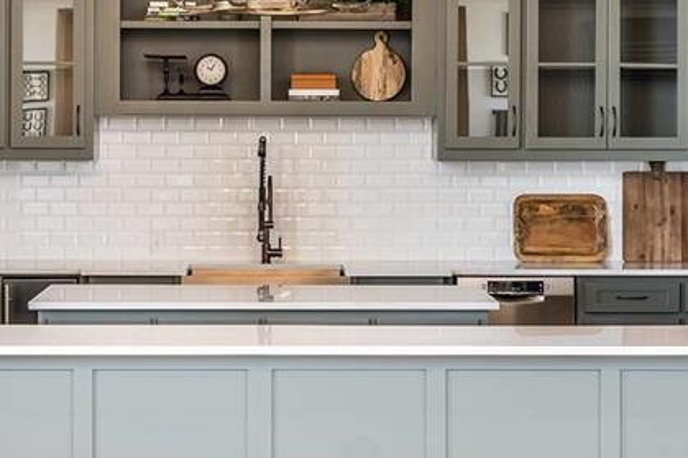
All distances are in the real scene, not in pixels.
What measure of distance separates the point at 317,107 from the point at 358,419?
2823 millimetres

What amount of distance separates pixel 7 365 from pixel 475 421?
4.28ft

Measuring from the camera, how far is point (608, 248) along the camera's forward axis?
7677mm

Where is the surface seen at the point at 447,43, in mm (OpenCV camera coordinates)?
(447, -801, 7279)

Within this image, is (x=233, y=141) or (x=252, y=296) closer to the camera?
(x=252, y=296)

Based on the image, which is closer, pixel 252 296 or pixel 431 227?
pixel 252 296

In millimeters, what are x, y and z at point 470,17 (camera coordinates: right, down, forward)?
(550, -921, 7326)

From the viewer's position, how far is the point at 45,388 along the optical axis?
4685 millimetres

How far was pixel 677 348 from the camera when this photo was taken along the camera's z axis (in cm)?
474

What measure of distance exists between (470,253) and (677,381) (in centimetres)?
294

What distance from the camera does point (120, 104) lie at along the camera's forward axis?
7293 mm

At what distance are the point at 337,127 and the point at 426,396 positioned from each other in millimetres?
3022

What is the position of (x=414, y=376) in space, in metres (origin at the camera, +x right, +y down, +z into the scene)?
(0.19, 0.41, 4.74)

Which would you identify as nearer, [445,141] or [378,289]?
[378,289]

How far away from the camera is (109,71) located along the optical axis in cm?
728

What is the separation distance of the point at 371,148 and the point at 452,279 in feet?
2.53

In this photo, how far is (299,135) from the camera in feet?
24.9

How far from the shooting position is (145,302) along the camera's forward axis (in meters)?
5.53

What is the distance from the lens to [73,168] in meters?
7.54

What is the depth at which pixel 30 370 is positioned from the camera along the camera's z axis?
15.3 feet

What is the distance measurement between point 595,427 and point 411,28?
2964 mm
